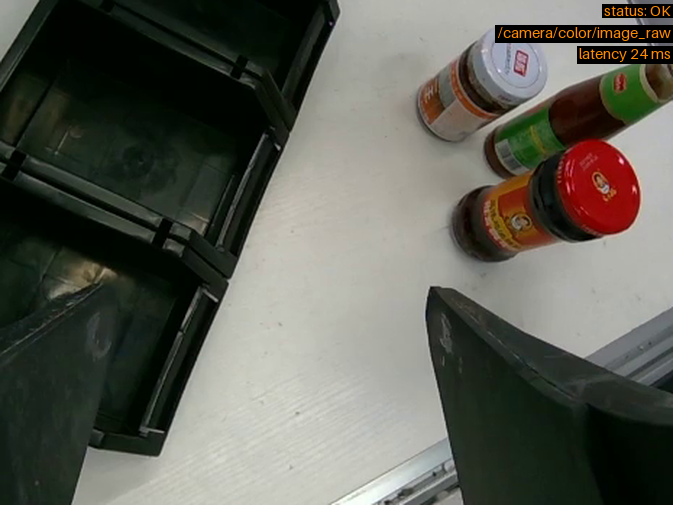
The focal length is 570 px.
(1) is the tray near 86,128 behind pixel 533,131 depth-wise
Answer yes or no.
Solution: No.
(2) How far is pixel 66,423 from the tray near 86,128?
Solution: 32.5 centimeters.
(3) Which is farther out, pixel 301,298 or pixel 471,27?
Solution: Pixel 471,27.
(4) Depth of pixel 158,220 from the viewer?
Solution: 32.3 centimeters.
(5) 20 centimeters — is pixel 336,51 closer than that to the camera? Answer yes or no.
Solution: No.
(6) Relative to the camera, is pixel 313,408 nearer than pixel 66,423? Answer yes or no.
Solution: No.
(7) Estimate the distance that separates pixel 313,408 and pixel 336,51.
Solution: 29.7 centimeters.
